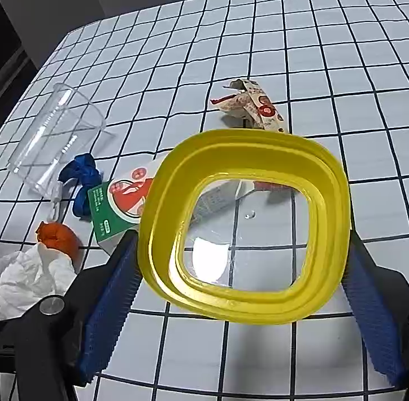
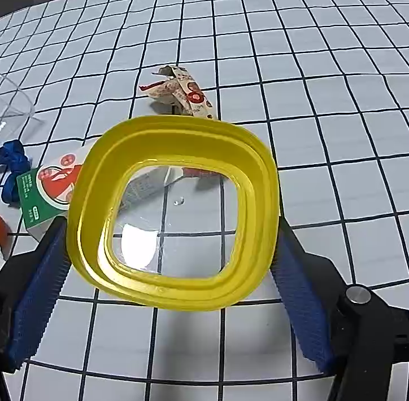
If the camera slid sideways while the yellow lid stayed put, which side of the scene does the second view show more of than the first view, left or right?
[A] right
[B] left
[A]
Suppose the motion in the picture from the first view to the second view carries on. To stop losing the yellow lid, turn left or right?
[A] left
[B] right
[A]
